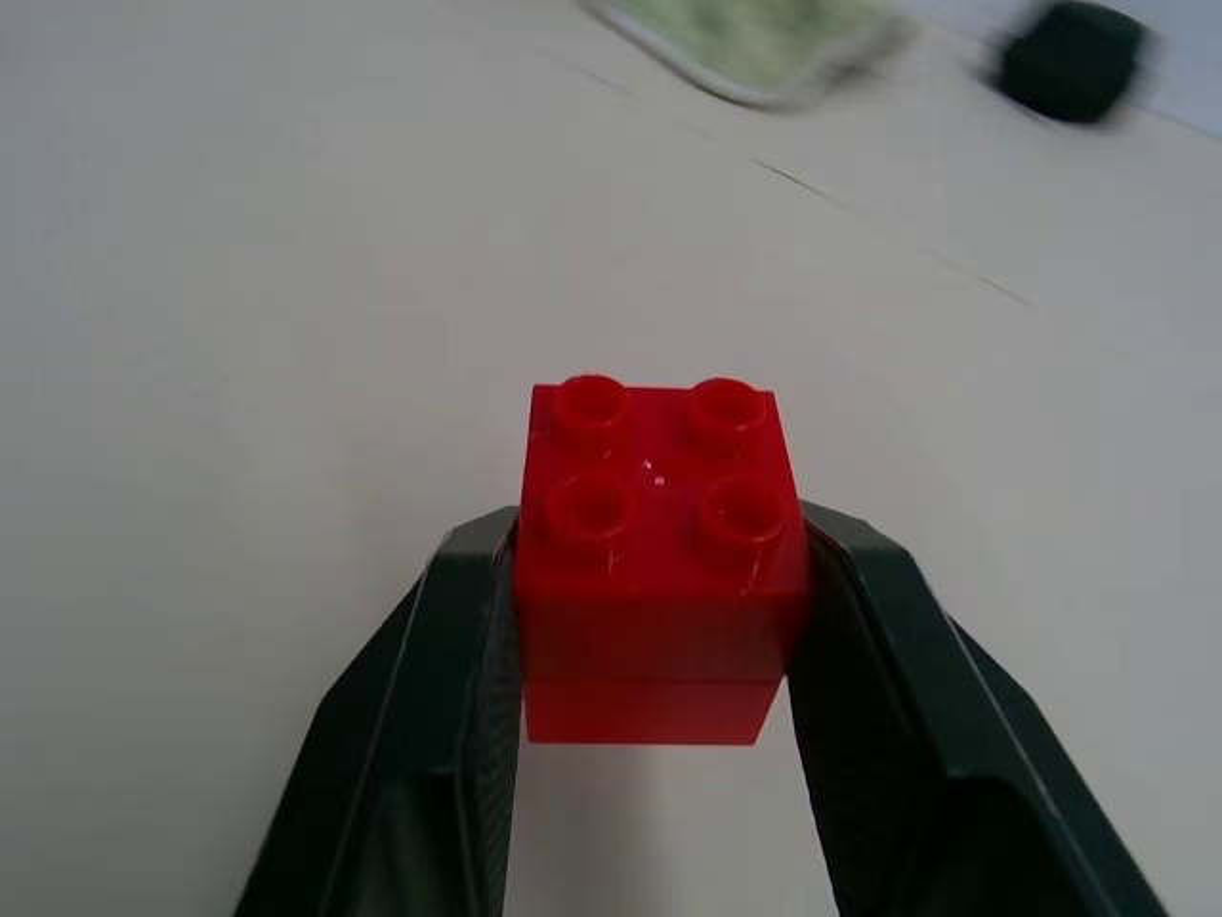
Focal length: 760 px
Input: Give the pixel coordinates of a red cube. Answer "not visible" if you can't see it.
Output: (655, 549)
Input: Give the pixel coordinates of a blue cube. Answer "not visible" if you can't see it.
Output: not visible
